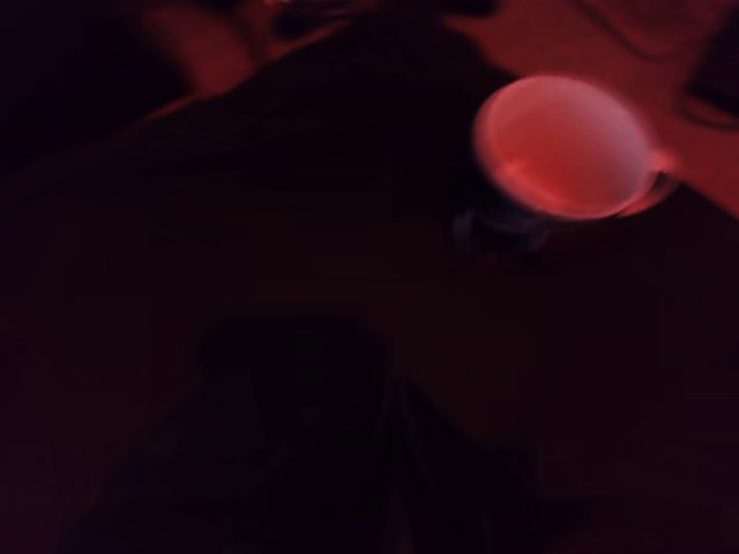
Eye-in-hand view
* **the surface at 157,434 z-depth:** 10 inches
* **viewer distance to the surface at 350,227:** 12 inches
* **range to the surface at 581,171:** 10 inches
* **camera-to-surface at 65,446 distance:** 10 inches
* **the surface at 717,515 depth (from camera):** 10 inches
